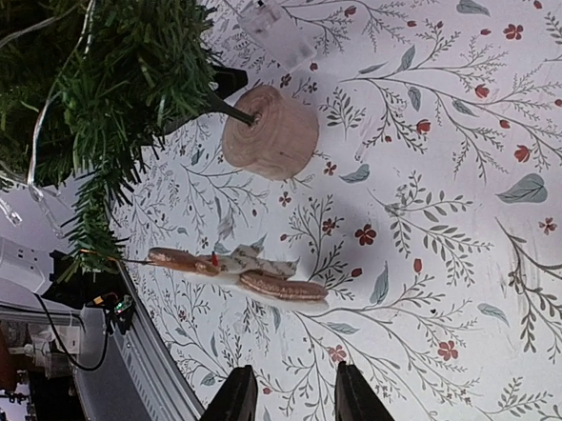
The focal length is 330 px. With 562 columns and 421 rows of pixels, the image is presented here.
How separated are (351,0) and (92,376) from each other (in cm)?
91.5

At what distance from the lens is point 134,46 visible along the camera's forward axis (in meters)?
0.132

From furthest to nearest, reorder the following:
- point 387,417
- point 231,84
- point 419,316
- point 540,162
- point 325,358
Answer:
point 231,84 > point 325,358 > point 419,316 > point 540,162 > point 387,417

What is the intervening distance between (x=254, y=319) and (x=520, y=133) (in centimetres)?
27.6

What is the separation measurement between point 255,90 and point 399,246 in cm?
18.8

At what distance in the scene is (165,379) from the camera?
0.401 metres

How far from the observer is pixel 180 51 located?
0.156 meters

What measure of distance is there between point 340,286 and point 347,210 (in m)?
0.061

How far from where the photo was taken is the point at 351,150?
0.863 feet

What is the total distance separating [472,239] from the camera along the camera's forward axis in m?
0.184

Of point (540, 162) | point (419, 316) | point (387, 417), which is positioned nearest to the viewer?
point (387, 417)

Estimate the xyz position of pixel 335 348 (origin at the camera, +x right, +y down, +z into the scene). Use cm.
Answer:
(4.3, 10.8, 23.7)

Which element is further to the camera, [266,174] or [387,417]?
[266,174]

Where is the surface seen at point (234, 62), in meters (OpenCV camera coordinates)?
(-0.065, -0.207, 0.421)

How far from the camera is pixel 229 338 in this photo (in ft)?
1.064

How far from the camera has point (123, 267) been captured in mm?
561

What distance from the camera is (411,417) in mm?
183

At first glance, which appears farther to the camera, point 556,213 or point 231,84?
point 231,84

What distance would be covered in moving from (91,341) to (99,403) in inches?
6.14

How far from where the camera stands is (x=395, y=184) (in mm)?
230

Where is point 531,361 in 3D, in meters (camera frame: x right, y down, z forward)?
(0.151, 0.091, 0.140)

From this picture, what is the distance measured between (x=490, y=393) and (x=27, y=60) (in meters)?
0.332

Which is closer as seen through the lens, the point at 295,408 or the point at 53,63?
the point at 53,63
